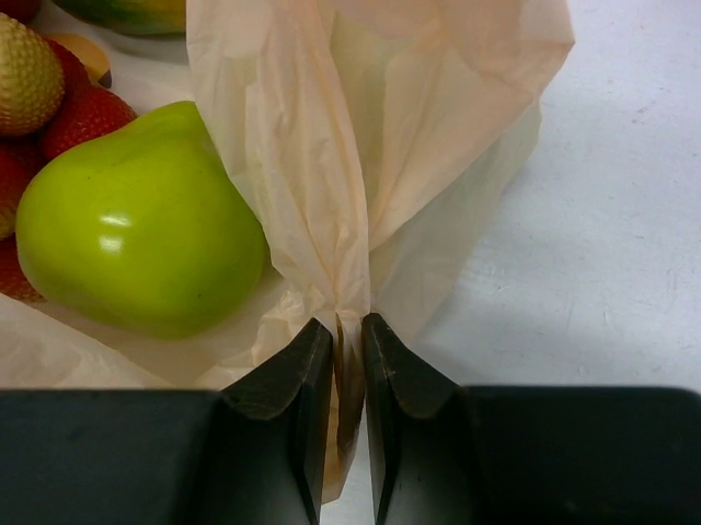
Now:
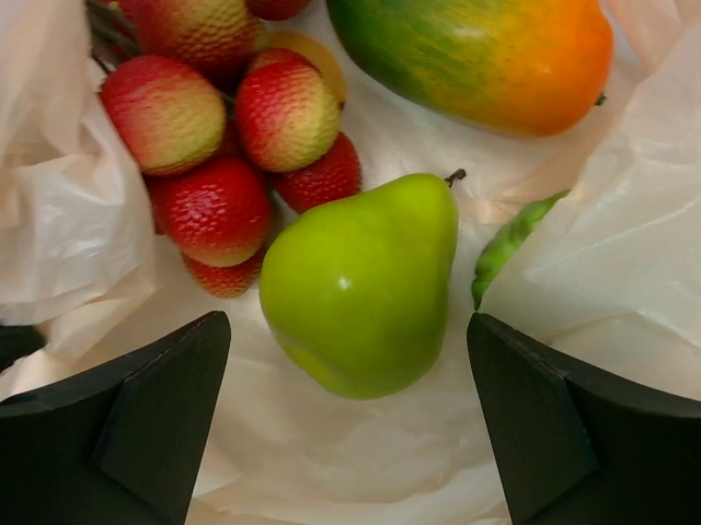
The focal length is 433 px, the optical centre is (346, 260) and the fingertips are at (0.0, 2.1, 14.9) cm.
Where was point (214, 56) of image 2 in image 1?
out of view
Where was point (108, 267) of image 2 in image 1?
out of view
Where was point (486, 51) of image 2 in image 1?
out of view
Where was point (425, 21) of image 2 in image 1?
out of view
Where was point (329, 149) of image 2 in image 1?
[60, 89]
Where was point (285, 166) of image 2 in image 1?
[26, 122]
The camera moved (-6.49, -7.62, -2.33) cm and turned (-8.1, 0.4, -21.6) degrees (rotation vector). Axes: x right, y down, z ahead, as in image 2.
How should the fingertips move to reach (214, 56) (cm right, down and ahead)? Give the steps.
In image 1: out of view, so can't triangulate
Estimated depth ~ 14.7 cm
Right of the camera = (x - centre x) * depth / focal length = (214 - 346) * 14.7 / 433 = -4.5 cm
Down from the camera = (y - centre y) * depth / focal length = (56 - 260) * 14.7 / 433 = -6.9 cm
From the fingertips = (right, down, depth) - fingertips = (-4.5, -6.9, 14.7) - (0.0, 2.1, 14.9) = (-4.5, -9.0, -0.2) cm
Between the fingers? no
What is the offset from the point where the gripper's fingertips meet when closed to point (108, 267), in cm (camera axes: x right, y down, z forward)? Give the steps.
In image 1: out of view, so can't triangulate
Estimated depth ~ 13.2 cm
Right of the camera = (x - centre x) * depth / focal length = (108 - 346) * 13.2 / 433 = -7.3 cm
Down from the camera = (y - centre y) * depth / focal length = (267 - 260) * 13.2 / 433 = 0.2 cm
From the fingertips = (right, down, depth) - fingertips = (-7.3, 0.2, 13.2) - (0.0, 2.1, 14.9) = (-7.3, -1.9, -1.7) cm
Between the fingers? no
